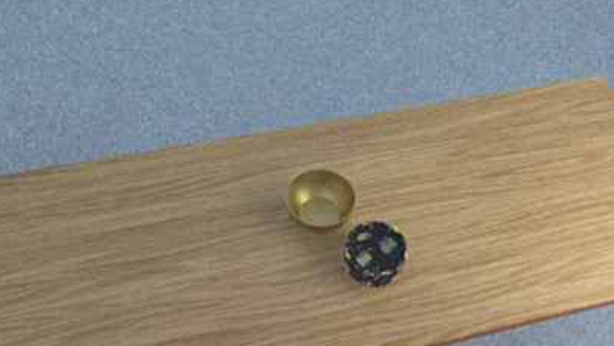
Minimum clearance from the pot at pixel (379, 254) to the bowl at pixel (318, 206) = 0.022 m
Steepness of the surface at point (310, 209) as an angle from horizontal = 1 deg
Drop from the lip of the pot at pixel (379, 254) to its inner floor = 0.050 m
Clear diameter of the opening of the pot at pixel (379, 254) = 0.102 m
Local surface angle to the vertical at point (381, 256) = 90 deg
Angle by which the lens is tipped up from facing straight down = 39 deg
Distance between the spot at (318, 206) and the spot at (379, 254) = 0.152 m
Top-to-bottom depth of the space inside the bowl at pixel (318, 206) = 0.054 m
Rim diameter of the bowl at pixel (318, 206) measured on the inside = 0.126 m
